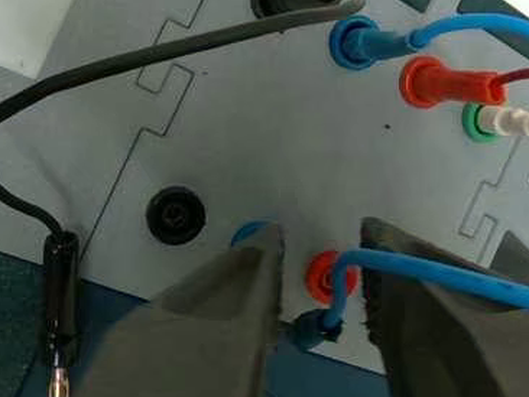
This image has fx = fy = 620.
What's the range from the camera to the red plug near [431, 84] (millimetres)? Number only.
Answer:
157
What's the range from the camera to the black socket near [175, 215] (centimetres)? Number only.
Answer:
14.6
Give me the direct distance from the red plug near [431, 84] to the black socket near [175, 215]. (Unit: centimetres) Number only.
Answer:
7.2
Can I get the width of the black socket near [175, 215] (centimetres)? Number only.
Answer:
1.3
